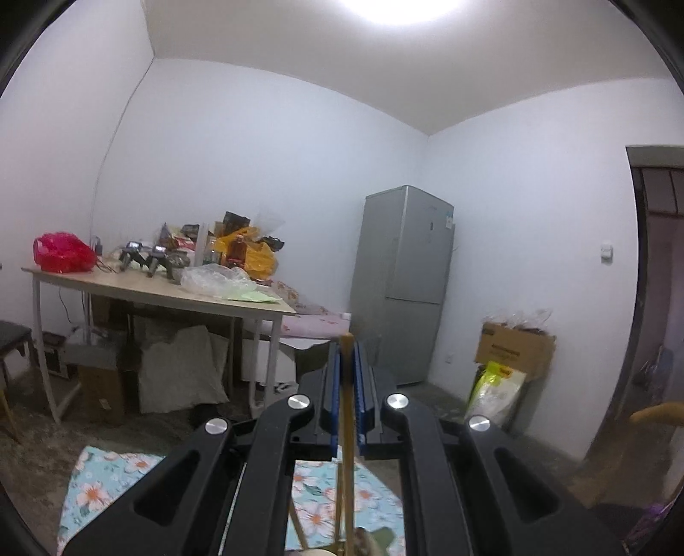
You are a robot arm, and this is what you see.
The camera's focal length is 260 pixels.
Any idea how far the point at (419, 177) is from the point at (516, 288)?
1. 5.4 feet
2. 3.0 feet
3. 9.6 feet
1.
Can you tell how far the point at (308, 174) is from the camera?
1. 14.3 feet
2. 6.9 feet
3. 3.3 feet
2.
i need the depth for the point at (516, 288)
1. 8.6 feet
2. 3.2 feet
3. 5.3 feet
3.
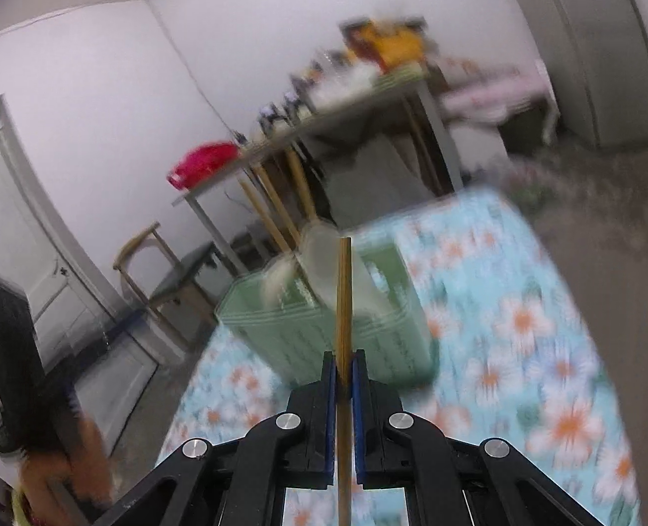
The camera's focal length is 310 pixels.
Any idea how far the point at (264, 486) is from the point at (173, 279)?
1. 1.2 feet
2. 2.5 feet
3. 10.2 feet
4. 5.1 feet
4.
Can you tell how far the point at (122, 458) is from the camera?
1. 5.3 feet
2. 3.6 feet
2.
i need the depth for the point at (296, 197)
1. 4.6 feet
2. 8.1 feet
1.
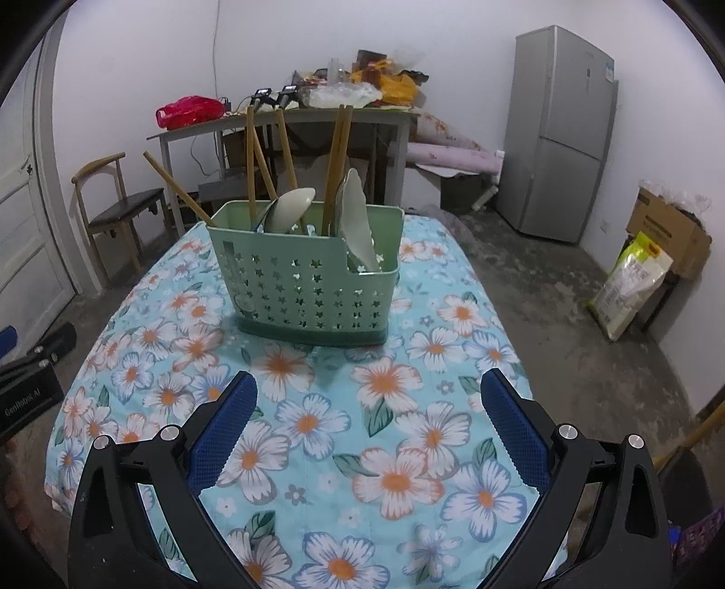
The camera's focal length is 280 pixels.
Any idea how far the point at (374, 206) is from the point at (258, 488)?
1. 1.3 feet
2. 0.9 feet
3. 2.0 feet
2.
Can you tell how far the point at (485, 232) is from the camera?
1. 2.7 feet
2. 5.7 feet
2.
i need the depth for the point at (374, 206)
1. 0.5 feet
2. 0.8 feet
2.
